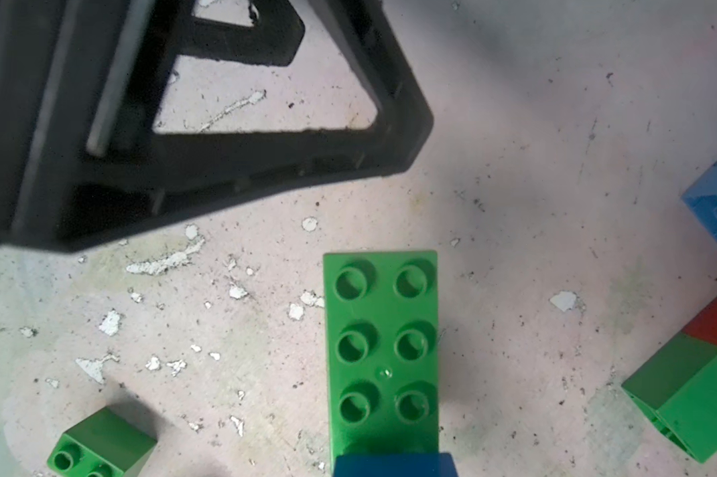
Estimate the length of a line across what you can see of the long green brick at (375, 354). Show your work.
Actual size ~ 3.0 cm
Edge pixels: (328, 356), (436, 352)
Apparent size = sqrt((436 - 328)**2 + (356 - 352)**2) = 108 px
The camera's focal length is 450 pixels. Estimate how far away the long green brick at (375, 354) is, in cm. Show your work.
Depth = focal length * actual size / apparent size = 450 * 3.0 / 108 = 12.5 cm
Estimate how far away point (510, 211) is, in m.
0.22
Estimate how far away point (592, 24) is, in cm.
21.4
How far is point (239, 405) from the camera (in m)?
0.23
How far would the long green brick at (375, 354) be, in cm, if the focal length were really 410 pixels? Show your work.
Depth = focal length * actual size / apparent size = 410 * 3.0 / 108 = 11.4 cm
